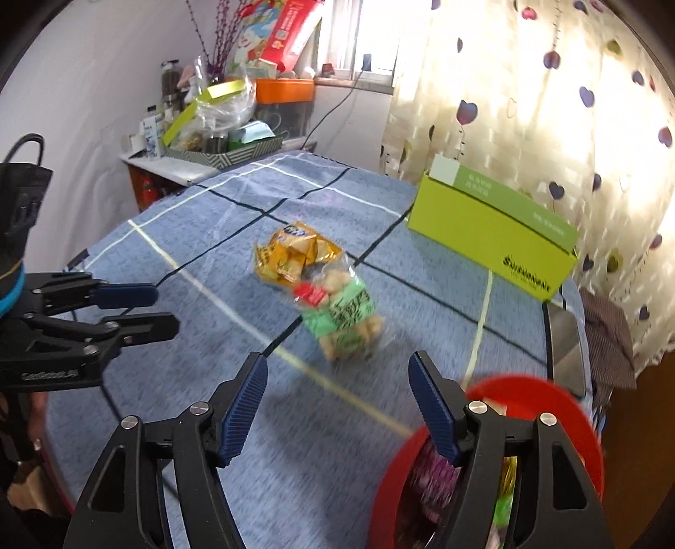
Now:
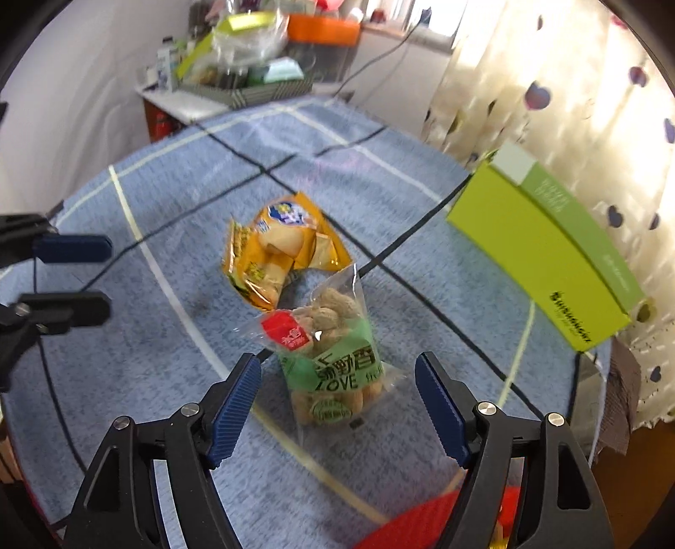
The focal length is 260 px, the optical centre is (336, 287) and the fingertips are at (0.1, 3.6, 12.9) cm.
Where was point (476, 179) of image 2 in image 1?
[421, 190]
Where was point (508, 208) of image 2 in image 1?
[449, 205]
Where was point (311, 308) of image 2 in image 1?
[323, 278]
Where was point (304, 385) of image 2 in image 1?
[327, 331]
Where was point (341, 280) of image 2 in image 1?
[338, 261]
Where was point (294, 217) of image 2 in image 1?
[300, 232]
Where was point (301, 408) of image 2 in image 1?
[328, 348]
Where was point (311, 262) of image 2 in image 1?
[317, 258]
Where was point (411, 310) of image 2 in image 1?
[391, 286]
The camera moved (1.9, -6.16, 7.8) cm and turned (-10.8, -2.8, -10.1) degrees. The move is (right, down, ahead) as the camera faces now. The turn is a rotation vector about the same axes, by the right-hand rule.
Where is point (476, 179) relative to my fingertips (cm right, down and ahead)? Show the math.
Same point in image 1: (421, 190)
Lens distortion: too large to triangulate
Depth ≈ 22.9 cm
Right of the camera ≈ 14.8 cm
Down from the camera ≈ -11.4 cm
From the fingertips = (right, down, depth) - fingertips = (14.8, -11.4, 22.9) - (0.1, 3.6, 12.9) = (14.7, -15.0, 10.0) cm
Would the fingertips close on that exact spot? no
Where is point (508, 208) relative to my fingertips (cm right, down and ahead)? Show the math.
Same point in image 1: (449, 205)
Lens distortion: too large to triangulate
Depth ≈ 21.9 cm
Right of the camera ≈ 17.9 cm
Down from the camera ≈ -8.2 cm
From the fingertips = (right, down, depth) - fingertips = (17.9, -8.2, 21.9) - (0.1, 3.6, 12.9) = (17.8, -11.8, 9.0) cm
Would the fingertips close on that exact spot? no
